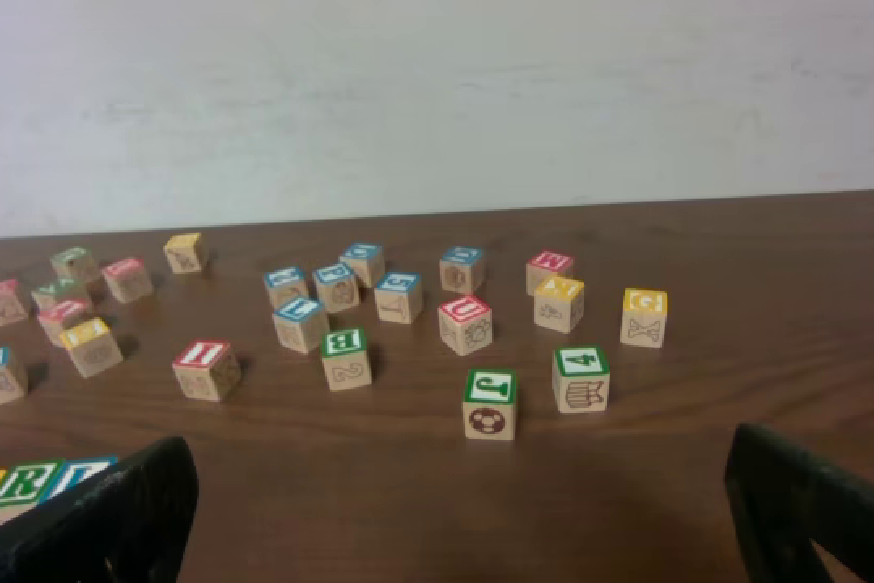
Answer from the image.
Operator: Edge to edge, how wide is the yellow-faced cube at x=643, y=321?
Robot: 3.0 cm
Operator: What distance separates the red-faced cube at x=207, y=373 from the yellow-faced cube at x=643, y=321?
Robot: 30.6 cm
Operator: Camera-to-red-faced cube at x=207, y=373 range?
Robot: 35.6 cm
